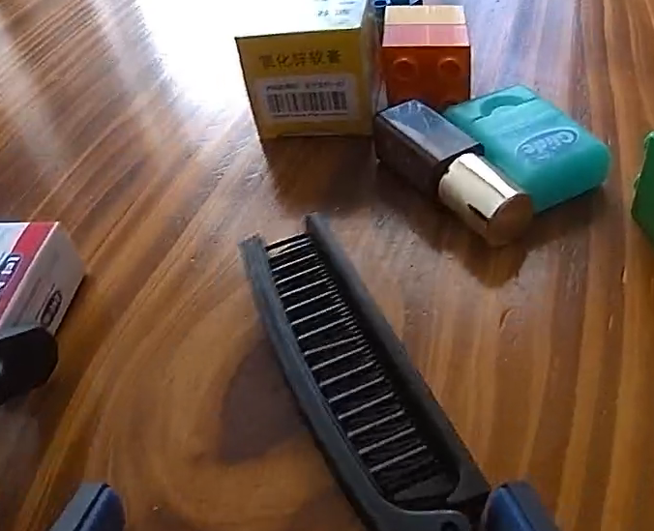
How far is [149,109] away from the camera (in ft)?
0.835

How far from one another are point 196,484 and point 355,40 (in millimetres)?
141

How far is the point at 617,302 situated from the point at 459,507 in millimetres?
77

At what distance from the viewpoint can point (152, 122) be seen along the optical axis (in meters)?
0.246

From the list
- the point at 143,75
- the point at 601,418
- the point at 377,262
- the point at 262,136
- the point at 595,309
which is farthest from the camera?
the point at 143,75

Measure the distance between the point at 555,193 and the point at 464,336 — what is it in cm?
5.5

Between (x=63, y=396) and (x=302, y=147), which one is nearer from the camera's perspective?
(x=63, y=396)

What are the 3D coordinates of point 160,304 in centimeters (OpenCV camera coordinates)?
(-5.0, 1.1, 17.3)

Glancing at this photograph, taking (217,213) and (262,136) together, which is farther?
(262,136)

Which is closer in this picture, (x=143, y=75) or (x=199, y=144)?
(x=199, y=144)

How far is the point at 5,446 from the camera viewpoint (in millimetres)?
145

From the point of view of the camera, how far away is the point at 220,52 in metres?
0.284

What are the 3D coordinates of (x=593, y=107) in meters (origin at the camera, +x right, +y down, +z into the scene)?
(0.105, -0.065, 0.215)

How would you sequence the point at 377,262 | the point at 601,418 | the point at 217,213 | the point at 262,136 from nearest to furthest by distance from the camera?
the point at 601,418
the point at 377,262
the point at 217,213
the point at 262,136

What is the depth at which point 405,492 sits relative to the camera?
0.118 m

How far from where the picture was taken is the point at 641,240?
0.544 ft

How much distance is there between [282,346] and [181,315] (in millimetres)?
39

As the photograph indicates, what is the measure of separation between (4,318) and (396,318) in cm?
10.7

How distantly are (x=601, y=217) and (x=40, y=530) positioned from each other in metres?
0.184

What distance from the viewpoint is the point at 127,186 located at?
21.6 centimetres

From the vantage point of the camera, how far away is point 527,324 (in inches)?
5.94

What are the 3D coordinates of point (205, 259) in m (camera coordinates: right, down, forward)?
(-0.037, -0.002, 0.182)

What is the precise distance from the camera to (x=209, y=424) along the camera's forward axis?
14.3 centimetres
